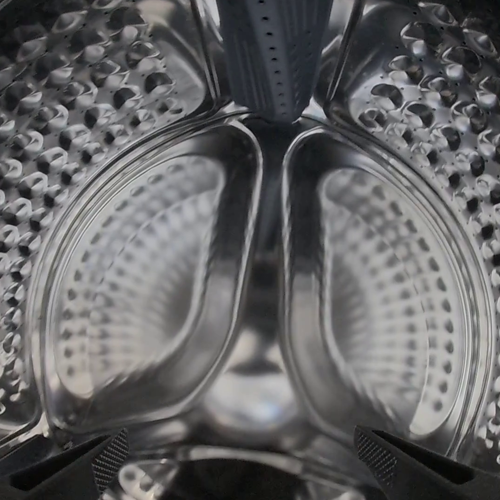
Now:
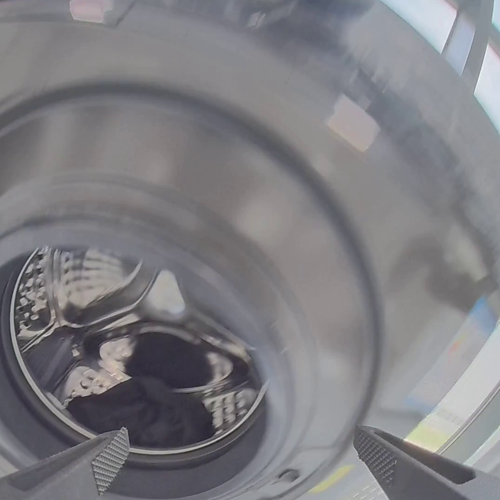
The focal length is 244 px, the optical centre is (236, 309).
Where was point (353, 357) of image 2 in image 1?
out of view
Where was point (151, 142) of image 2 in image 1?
out of view
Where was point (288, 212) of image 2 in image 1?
out of view
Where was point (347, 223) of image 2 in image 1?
out of view
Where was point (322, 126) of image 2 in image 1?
out of view
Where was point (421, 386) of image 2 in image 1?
out of view
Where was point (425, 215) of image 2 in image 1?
out of view
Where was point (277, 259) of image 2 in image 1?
out of view
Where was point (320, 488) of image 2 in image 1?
out of view
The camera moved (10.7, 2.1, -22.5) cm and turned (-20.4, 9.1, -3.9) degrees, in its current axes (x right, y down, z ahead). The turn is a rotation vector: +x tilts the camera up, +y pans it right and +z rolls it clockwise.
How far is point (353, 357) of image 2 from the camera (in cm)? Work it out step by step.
Match in image 1: out of view, so can't triangulate
Estimated depth ≈ 16.1 cm
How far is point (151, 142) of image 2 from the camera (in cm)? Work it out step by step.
Match in image 1: out of view, so can't triangulate
Estimated depth ≈ 10.2 cm
